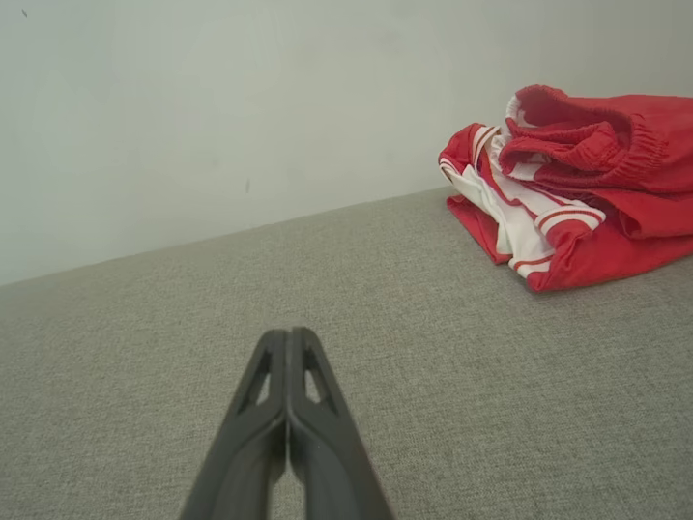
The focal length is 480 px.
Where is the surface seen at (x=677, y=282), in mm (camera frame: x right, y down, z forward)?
(178, 13, 269)

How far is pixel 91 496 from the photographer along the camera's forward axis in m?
0.195

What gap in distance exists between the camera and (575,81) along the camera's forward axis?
0.584 meters

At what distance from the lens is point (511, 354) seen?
0.239 m

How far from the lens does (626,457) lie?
183 millimetres

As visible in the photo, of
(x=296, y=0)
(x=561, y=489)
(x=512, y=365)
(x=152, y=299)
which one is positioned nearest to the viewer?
(x=561, y=489)

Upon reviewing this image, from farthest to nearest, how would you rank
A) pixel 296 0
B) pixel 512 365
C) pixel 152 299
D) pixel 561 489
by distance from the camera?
pixel 296 0
pixel 152 299
pixel 512 365
pixel 561 489

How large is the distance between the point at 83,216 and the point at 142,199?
84 millimetres

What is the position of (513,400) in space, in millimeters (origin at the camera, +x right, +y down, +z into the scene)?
(75, 63, 214)

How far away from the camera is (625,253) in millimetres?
276

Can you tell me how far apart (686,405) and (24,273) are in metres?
0.726

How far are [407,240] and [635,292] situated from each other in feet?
0.487

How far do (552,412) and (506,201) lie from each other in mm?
160

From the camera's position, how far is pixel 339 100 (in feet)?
1.883

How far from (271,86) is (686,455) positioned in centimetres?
51.5

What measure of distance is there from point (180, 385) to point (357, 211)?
0.250 m

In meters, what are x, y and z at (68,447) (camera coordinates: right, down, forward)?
(-0.143, 0.095, 0.222)

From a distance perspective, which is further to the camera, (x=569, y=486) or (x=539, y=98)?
(x=539, y=98)

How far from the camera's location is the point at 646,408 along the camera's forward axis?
0.200 meters

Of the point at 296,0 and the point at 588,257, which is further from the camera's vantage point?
the point at 296,0

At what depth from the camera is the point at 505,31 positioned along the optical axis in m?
0.558

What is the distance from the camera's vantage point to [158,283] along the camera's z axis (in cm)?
37.0

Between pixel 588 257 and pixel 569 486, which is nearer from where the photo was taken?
pixel 569 486
